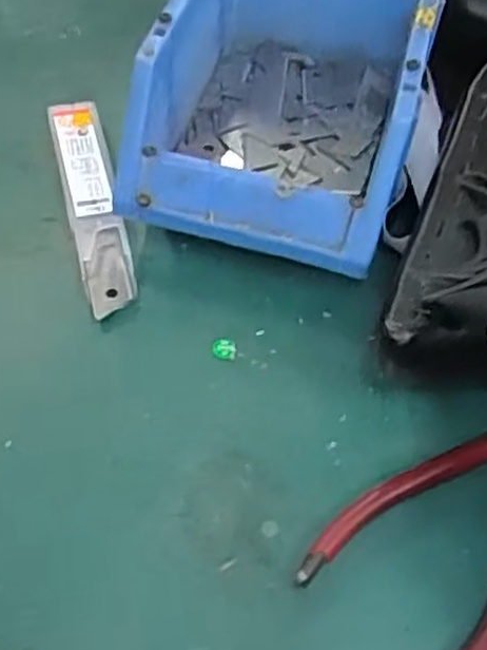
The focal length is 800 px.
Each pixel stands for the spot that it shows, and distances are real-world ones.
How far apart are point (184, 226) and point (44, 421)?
0.10 meters

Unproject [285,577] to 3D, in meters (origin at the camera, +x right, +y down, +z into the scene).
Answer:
(0.015, 0.091, 0.292)

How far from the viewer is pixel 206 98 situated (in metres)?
0.43

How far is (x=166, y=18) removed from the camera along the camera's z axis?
0.35 meters

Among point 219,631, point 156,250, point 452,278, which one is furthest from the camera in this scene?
point 156,250

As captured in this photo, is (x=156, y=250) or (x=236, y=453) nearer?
(x=236, y=453)

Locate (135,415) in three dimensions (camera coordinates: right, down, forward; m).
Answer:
(-0.044, 0.037, 0.329)

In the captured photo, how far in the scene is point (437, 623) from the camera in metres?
0.29

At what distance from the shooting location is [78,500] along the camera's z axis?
0.31 meters

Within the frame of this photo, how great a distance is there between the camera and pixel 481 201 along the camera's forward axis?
12.78 inches

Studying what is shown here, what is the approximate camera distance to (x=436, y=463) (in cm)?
31.3

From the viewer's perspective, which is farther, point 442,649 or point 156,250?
point 156,250

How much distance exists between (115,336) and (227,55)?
19.8cm

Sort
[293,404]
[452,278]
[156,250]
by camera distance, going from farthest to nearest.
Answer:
[156,250] > [293,404] > [452,278]

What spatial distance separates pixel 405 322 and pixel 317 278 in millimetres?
80

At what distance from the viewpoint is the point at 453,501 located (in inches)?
12.49

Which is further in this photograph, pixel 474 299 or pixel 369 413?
pixel 369 413

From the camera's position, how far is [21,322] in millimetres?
348

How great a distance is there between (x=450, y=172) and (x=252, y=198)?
0.277 feet

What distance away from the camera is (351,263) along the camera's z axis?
34.9 cm

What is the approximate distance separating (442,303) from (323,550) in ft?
0.33

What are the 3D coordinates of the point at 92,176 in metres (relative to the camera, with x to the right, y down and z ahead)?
(-0.073, -0.071, 0.386)

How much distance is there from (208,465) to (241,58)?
0.809 feet
